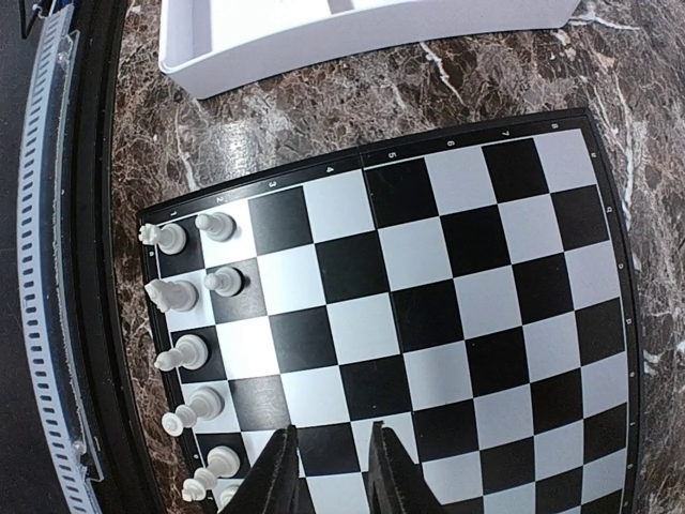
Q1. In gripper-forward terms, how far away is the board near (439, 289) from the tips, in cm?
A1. 8.9 cm

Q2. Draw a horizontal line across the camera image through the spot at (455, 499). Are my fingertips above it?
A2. Yes

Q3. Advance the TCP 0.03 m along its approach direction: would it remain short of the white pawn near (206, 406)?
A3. Yes

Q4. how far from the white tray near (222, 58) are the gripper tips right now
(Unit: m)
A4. 0.197 m

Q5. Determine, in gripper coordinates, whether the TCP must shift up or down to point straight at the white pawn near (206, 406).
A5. Down

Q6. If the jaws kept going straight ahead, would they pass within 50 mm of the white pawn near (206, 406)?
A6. No

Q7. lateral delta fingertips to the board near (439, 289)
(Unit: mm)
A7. 52 mm to the right

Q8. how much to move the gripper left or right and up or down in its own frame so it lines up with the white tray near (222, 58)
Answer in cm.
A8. 6.3 cm to the left / 11.1 cm up

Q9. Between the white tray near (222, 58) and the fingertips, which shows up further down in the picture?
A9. The fingertips

